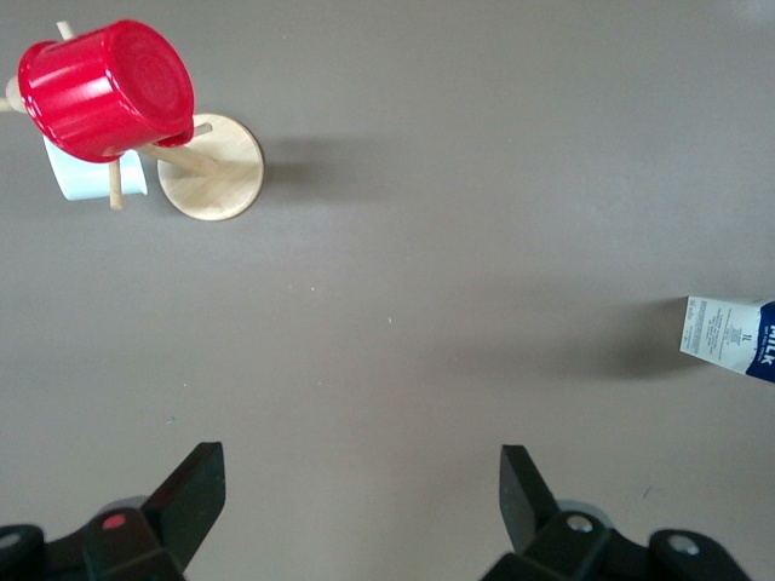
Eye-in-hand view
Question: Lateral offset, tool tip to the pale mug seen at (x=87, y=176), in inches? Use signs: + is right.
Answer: -9.9

